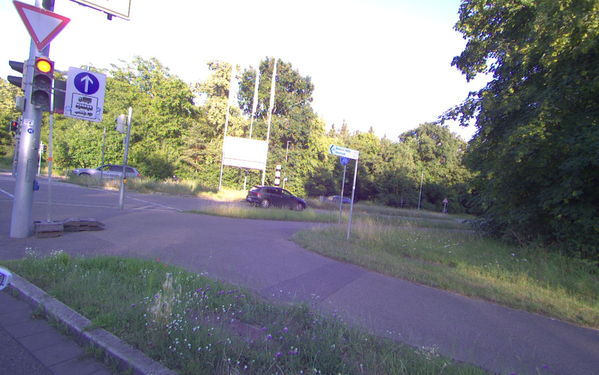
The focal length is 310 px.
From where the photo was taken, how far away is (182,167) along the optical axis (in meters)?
43.6

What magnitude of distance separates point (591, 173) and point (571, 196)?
65cm

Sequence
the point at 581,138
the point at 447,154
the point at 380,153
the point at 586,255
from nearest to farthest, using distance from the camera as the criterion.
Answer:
the point at 581,138, the point at 586,255, the point at 380,153, the point at 447,154

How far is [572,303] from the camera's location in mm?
5074

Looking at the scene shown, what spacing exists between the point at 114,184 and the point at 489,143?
1938 centimetres

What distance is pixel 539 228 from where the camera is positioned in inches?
446

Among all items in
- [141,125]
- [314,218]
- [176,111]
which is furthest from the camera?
[176,111]

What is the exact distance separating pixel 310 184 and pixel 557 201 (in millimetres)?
42951

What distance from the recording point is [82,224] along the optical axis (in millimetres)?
6589

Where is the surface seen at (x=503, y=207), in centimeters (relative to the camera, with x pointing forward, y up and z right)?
(1121, -41, 736)

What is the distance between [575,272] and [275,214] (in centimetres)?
997

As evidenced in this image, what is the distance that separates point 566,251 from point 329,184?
151ft

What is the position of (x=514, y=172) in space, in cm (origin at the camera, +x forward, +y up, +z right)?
(969, 69, 673)

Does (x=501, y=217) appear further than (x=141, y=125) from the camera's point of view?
No

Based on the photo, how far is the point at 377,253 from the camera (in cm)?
747

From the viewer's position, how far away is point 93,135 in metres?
38.5

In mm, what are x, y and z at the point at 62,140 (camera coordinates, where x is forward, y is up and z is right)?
(37906, 6597, -29395)

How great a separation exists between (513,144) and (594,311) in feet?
16.8

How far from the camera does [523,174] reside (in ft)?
33.3

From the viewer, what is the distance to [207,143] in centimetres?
4583

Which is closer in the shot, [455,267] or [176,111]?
[455,267]

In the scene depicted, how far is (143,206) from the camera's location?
13221 millimetres

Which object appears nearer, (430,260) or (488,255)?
(430,260)
